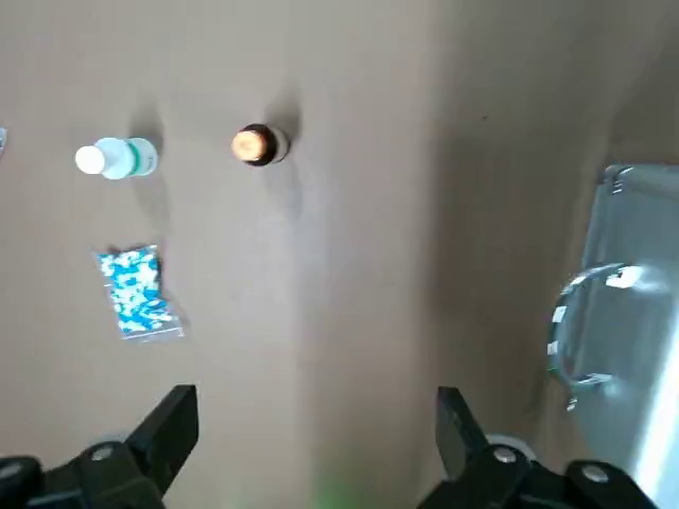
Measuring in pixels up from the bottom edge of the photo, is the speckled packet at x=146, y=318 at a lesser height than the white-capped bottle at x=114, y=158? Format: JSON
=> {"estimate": "yes"}
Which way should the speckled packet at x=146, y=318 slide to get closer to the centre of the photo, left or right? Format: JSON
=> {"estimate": "right"}
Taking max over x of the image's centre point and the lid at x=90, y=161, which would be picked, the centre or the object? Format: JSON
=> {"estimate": "the centre"}
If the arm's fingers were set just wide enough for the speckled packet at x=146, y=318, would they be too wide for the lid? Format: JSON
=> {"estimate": "yes"}
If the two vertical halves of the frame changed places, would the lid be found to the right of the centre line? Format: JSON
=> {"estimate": "yes"}
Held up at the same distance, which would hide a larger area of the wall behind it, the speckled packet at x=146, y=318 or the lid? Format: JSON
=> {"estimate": "the speckled packet"}
